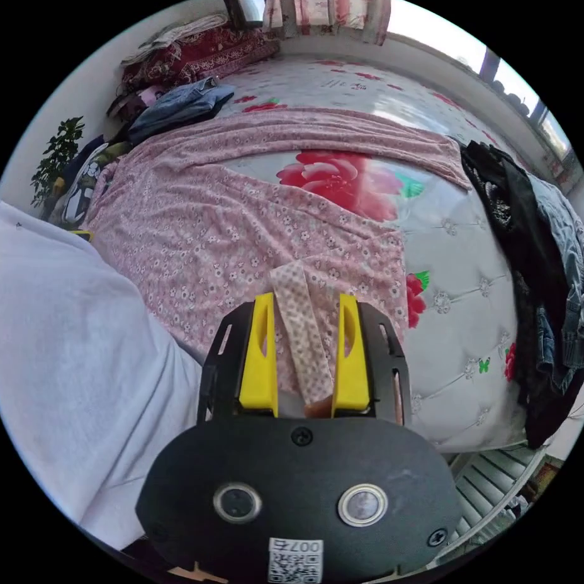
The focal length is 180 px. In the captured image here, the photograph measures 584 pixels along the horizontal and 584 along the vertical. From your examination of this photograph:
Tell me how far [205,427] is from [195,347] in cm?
19.8

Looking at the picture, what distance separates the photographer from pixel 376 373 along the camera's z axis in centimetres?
6.4

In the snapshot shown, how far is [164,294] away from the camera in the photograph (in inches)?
9.04

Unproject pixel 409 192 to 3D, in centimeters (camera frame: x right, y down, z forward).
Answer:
(19.9, -17.3, 23.5)

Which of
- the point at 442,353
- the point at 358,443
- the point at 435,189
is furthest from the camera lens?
the point at 435,189

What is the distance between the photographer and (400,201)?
23.2cm

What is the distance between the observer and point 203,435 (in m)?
0.04

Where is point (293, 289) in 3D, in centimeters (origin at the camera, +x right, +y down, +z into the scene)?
(0.2, -0.3, 20.4)

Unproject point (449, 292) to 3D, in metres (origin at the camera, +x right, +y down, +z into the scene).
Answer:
(0.229, -0.001, 0.195)

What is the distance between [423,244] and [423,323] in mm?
117

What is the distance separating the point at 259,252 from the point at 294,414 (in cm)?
21.2

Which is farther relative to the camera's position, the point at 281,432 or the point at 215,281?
the point at 215,281

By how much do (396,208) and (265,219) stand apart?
20.2 centimetres

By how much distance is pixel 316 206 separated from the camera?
233mm

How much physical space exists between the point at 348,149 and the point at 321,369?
373 mm

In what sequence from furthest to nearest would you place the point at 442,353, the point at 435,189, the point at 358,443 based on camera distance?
1. the point at 435,189
2. the point at 442,353
3. the point at 358,443

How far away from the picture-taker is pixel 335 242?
0.22 meters

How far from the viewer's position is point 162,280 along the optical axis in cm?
23.4

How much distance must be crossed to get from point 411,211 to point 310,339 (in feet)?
0.82

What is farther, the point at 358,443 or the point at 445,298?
the point at 445,298

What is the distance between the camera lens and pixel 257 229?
23.5cm

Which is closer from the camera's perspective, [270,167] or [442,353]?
[442,353]

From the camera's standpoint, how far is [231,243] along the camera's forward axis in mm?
235
